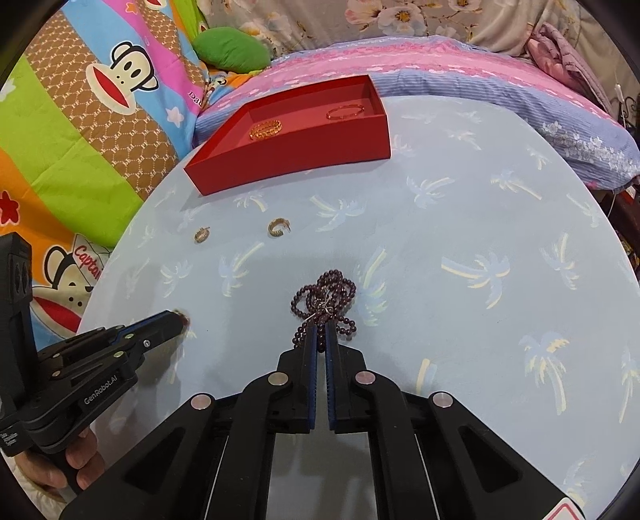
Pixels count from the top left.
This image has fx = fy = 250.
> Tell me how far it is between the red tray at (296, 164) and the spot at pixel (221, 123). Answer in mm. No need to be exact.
391 millimeters.
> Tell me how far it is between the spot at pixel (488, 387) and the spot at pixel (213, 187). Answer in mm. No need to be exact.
331 millimeters.
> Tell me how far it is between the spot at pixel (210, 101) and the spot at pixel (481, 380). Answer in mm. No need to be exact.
818 millimeters.
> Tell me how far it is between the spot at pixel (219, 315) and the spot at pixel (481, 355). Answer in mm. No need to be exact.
179 millimeters.
